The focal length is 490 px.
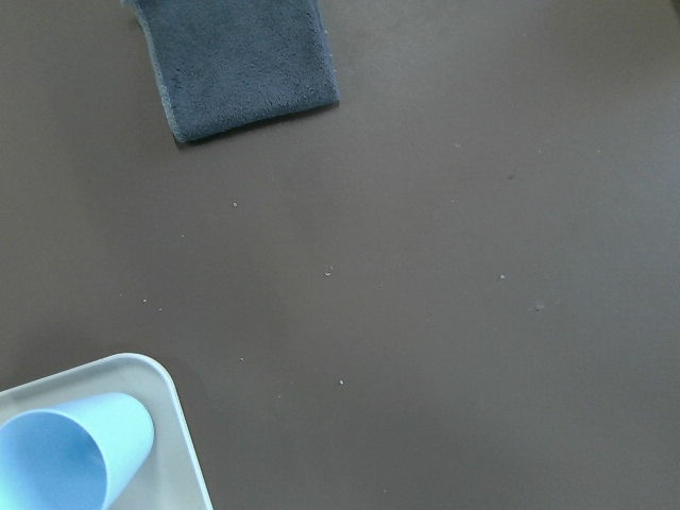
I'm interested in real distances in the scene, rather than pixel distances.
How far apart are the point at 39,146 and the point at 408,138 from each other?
0.898 ft

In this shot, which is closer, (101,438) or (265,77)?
(101,438)

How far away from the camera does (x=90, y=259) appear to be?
36.1 cm

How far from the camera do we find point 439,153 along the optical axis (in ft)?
1.15

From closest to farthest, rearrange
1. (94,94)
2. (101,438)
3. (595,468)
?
(101,438) < (595,468) < (94,94)

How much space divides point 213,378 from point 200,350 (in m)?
0.02

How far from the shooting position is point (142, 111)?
0.36 metres

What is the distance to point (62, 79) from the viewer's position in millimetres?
367

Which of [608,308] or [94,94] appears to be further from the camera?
[94,94]

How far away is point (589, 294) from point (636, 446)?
0.358 feet

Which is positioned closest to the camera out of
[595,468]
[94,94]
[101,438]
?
[101,438]

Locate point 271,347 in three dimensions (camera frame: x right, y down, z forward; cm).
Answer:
(-5.0, 6.8, 35.2)

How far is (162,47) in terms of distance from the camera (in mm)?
353

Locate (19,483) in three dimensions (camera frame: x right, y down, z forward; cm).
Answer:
(-19.4, 13.9, 29.5)

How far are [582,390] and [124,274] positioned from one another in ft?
1.10

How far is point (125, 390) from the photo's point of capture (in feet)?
1.17

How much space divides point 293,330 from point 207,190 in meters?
0.12

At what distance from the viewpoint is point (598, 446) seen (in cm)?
33.8

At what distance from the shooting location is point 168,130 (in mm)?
362

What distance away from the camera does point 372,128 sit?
13.95 inches

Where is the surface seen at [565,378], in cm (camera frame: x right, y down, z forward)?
(15.6, 8.7, 34.1)

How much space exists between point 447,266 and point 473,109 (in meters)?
0.11

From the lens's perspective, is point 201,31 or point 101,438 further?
point 201,31
